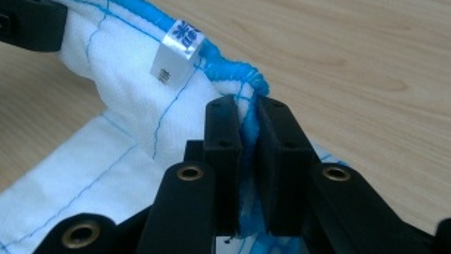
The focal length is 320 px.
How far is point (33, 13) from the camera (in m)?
0.133
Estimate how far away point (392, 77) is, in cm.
21.1
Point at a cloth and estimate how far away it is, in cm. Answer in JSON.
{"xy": [97, 178], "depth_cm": 17.9}
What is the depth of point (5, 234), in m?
0.155
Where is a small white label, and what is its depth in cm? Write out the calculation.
Location: (181, 43)
Endpoints: (163, 82), (191, 26)
Span in pixels = sqrt((191 - 163)**2 + (82 - 26)**2) = 63 px
Actual span ~ 2.1 cm
Depth = focal length * actual span / span in pixels = 320 * 2.1 / 63 = 10.7 cm
